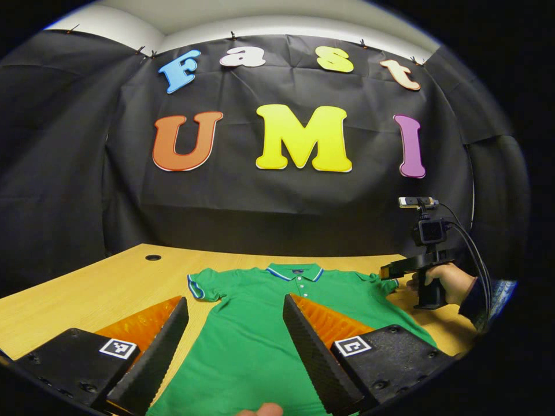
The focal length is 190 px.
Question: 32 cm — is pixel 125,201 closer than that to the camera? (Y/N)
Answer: N

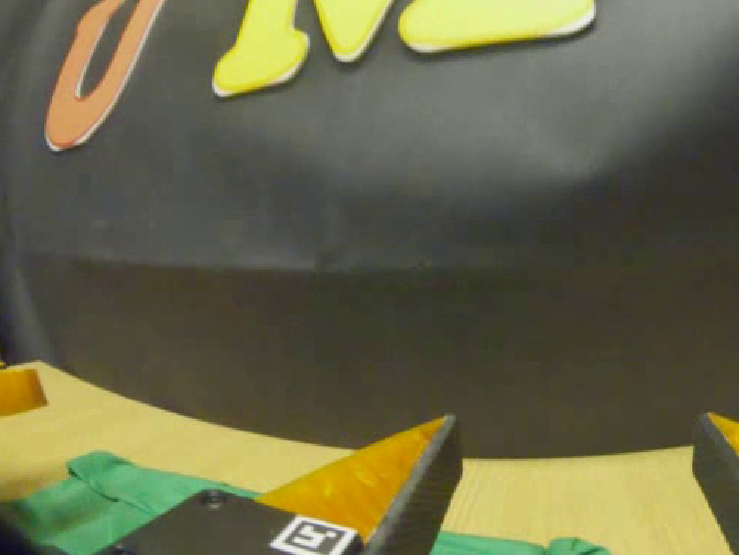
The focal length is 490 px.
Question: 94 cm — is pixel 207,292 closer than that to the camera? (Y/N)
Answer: Y

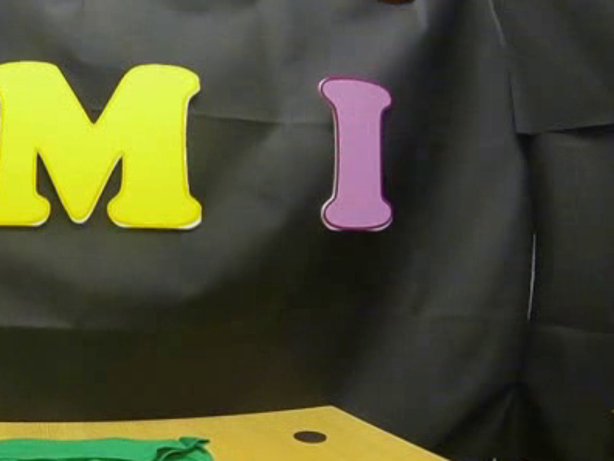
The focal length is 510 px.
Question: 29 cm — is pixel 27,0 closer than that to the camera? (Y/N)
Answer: N

